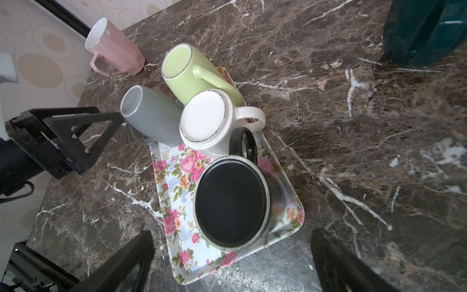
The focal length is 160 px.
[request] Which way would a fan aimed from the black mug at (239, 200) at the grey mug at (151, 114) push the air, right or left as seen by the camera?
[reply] left
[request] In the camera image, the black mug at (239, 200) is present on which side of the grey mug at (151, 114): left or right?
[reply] right
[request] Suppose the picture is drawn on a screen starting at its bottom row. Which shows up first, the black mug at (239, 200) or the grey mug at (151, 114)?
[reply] the black mug
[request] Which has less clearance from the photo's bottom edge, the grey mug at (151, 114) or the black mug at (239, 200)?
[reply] the black mug
